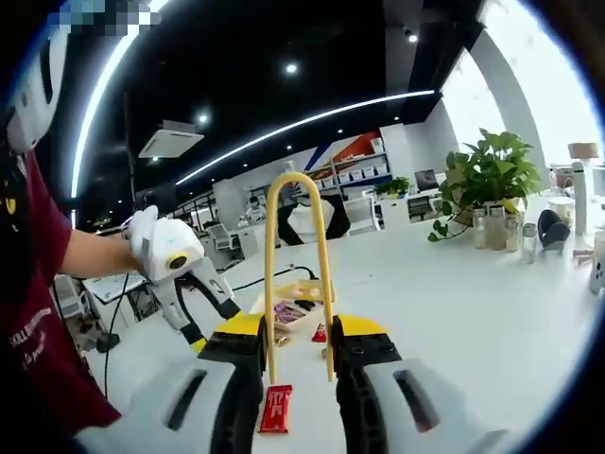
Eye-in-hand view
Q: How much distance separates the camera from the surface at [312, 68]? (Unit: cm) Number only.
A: 223
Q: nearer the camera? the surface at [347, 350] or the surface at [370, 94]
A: surface at [347, 350]
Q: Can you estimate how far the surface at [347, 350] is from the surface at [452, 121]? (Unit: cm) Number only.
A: 438
